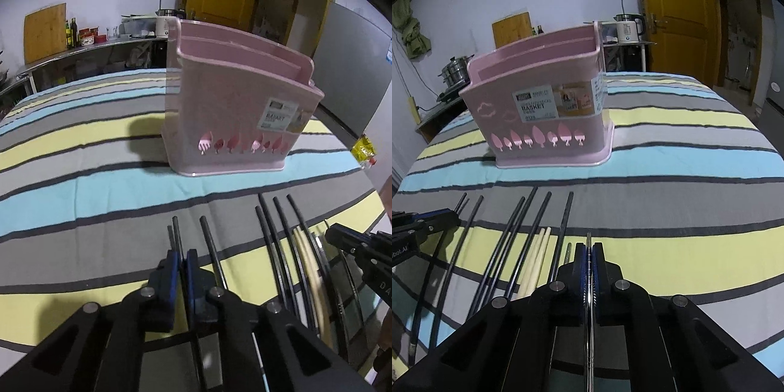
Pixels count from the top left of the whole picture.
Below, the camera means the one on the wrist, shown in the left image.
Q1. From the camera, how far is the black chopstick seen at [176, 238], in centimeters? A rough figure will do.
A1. around 13 cm

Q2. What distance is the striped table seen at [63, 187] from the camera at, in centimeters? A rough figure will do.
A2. around 14 cm

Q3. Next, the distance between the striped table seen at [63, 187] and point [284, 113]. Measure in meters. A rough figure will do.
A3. around 0.22 m

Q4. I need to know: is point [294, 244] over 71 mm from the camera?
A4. yes

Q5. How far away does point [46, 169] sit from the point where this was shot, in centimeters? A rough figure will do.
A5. around 15 cm

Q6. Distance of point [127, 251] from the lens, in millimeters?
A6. around 125 mm

